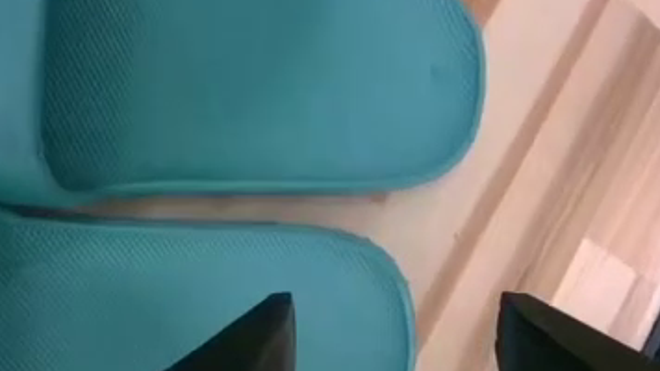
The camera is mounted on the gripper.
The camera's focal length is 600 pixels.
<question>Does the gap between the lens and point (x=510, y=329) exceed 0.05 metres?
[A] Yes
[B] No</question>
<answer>A</answer>
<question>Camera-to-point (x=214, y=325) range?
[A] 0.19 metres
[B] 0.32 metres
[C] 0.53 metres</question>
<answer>A</answer>
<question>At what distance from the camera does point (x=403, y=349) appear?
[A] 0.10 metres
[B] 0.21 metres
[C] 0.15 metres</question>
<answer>B</answer>
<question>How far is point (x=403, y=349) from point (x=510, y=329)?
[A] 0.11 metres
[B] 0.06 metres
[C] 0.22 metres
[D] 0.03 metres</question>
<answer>A</answer>
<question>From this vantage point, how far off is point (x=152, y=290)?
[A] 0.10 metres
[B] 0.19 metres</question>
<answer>B</answer>
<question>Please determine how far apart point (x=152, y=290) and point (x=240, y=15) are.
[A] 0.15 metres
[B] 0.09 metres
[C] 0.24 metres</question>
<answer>B</answer>
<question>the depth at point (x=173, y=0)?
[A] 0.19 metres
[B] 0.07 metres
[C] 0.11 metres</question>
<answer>A</answer>
